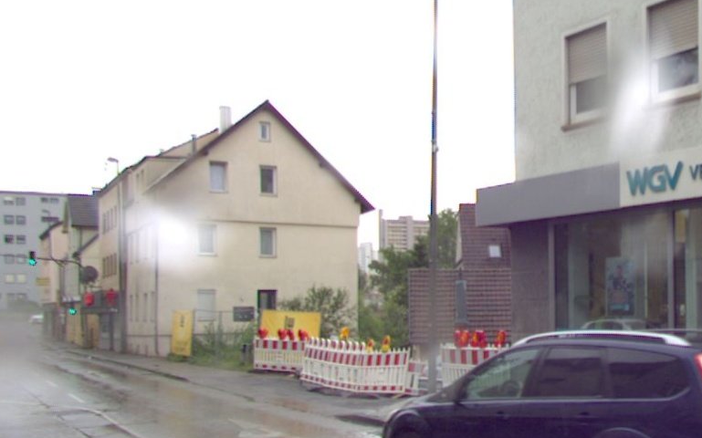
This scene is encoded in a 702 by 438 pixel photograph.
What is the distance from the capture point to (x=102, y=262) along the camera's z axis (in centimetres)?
6041

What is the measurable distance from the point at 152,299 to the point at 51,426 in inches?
1131

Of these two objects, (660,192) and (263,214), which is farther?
(263,214)

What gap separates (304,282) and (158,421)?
907 centimetres

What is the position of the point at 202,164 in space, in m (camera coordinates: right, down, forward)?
(-6.55, -2.31, 44.02)

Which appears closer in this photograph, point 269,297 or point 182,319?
point 182,319

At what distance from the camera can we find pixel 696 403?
5846mm

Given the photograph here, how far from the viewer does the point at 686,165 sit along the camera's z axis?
38.1 feet

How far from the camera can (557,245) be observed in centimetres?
1445

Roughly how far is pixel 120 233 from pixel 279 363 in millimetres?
28045

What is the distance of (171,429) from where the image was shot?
4227 centimetres

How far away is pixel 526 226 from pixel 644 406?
9561mm

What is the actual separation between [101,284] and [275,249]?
63.3ft

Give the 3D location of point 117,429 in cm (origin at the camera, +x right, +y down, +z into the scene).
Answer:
(-367, 331, 1534)

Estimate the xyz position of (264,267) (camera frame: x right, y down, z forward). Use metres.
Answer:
(-3.94, 2.27, 44.63)

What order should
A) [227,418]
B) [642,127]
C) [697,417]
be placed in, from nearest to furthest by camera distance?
[697,417] < [642,127] < [227,418]

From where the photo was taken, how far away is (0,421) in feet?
58.5

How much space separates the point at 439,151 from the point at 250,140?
26.4 meters

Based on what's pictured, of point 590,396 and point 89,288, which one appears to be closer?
point 590,396

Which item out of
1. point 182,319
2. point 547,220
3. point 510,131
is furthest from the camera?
point 182,319

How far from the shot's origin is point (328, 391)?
2307 cm

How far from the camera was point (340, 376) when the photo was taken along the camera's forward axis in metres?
22.5

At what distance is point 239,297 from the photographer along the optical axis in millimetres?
44065
